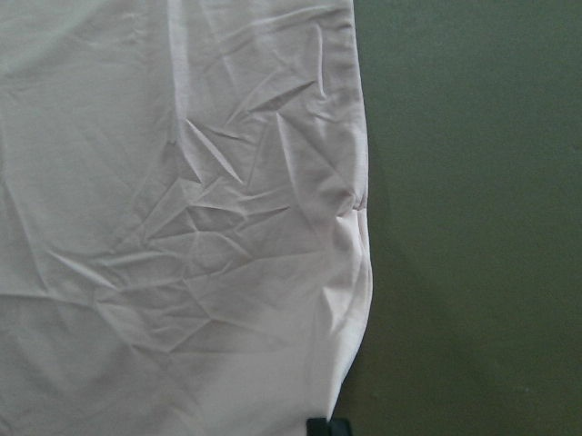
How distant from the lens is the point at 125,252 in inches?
9.84

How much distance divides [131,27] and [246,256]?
6.41 inches

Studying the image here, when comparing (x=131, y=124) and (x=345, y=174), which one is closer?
(x=345, y=174)

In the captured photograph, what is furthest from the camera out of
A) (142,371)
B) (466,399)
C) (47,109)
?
(47,109)

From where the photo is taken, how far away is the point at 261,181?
0.242 m

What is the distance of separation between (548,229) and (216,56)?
0.687ft

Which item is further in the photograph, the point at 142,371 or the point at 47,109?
the point at 47,109

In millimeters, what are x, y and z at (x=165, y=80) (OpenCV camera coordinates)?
(-78, -84, 257)

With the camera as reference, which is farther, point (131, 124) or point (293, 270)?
point (131, 124)

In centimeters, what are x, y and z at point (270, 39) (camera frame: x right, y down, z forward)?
(-1.3, -10.6, 25.0)

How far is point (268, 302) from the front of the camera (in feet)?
0.770

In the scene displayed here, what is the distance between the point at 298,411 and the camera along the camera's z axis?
0.212m

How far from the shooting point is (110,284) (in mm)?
249

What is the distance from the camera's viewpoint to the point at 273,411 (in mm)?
219

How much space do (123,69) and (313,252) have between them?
16.5cm

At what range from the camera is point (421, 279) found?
224 mm

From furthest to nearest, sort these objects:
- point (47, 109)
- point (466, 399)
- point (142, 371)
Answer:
point (47, 109), point (142, 371), point (466, 399)

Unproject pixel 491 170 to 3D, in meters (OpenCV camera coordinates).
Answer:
(0.106, -0.025, 0.225)

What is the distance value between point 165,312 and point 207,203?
6.8cm

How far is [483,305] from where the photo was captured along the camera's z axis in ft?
0.716

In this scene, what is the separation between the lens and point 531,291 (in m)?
0.215

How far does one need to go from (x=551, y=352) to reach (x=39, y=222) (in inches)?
11.77

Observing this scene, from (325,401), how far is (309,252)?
0.252ft
